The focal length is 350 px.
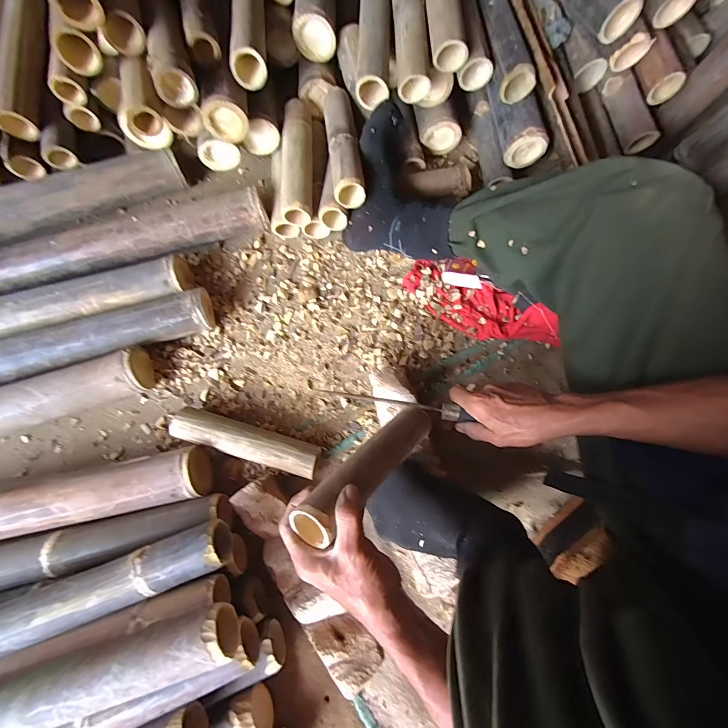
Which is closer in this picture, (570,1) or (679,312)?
(679,312)

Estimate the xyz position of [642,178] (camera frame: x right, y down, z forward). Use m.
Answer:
(0.319, -0.212, 0.403)

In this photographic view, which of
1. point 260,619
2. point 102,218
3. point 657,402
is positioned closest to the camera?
point 657,402

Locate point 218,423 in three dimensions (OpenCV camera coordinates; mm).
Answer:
(-231, 94, 558)

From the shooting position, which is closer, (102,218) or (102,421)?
(102,421)

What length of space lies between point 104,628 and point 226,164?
2.431 feet

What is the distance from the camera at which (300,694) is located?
0.502m

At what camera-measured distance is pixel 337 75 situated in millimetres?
677

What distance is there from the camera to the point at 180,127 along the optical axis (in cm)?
61.6

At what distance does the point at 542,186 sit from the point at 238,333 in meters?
0.529

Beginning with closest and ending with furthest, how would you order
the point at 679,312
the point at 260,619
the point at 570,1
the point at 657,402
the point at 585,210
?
the point at 657,402 → the point at 679,312 → the point at 585,210 → the point at 260,619 → the point at 570,1

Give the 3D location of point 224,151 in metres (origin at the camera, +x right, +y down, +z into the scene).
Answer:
(-0.254, -0.386, 0.639)

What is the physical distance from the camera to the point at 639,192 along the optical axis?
1.322 feet

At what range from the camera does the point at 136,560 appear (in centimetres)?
44.5

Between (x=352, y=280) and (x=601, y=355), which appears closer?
(x=601, y=355)

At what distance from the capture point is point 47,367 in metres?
0.582

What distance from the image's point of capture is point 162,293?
61.1 cm

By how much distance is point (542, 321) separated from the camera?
23.58 inches

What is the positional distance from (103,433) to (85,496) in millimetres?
137

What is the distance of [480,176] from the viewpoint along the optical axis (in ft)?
2.305

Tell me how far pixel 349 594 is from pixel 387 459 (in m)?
0.148

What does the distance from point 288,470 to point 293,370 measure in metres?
0.176

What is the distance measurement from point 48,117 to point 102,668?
851mm
